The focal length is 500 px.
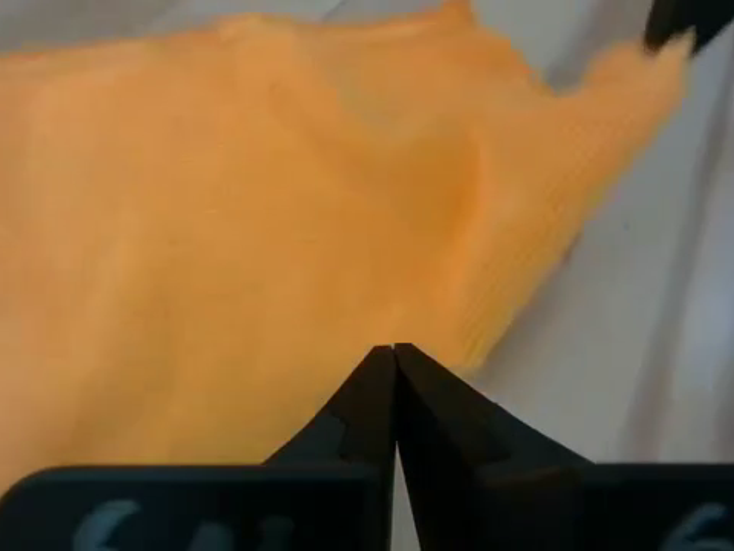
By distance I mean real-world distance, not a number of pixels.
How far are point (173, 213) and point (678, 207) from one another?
0.19 metres

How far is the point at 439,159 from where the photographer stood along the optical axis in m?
0.17

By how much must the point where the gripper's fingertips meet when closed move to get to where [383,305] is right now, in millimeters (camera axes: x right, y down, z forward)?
(0, -12, 34)

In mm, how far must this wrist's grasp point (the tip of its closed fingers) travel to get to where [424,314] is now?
36

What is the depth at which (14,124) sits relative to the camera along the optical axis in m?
0.14

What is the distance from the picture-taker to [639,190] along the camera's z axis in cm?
20.6

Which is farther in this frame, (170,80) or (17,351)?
(170,80)

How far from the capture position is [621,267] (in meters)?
0.18

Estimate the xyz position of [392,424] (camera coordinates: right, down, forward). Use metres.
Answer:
(0.004, 0.022, 0.072)

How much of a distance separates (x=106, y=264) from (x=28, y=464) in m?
0.05

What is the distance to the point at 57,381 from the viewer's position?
11.4 centimetres

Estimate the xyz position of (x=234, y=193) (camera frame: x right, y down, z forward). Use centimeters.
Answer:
(-4.1, -2.5, 15.3)

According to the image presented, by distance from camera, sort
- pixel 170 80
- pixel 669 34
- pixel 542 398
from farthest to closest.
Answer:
pixel 170 80 > pixel 542 398 > pixel 669 34

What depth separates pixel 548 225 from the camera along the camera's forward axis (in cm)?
13.7

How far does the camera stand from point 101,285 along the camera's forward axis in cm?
12.8

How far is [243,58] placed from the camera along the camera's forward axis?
179mm

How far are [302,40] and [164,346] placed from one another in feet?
0.43

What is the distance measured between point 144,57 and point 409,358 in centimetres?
14.8

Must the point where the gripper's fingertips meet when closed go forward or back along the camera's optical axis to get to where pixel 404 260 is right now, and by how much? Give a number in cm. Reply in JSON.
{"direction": "forward", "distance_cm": 4.2}

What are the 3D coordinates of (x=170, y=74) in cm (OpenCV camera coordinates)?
(-6.9, -7.0, 17.0)

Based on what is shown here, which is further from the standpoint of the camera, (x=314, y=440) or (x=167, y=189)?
(x=167, y=189)

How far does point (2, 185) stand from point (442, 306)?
0.13 metres

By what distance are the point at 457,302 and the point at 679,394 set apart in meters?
0.08

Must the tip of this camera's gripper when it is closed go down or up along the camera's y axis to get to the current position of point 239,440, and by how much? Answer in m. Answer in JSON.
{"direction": "down", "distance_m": 0.020}

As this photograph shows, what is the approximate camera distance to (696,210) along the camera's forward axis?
0.21 meters

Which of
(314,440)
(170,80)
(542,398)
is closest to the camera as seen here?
(314,440)
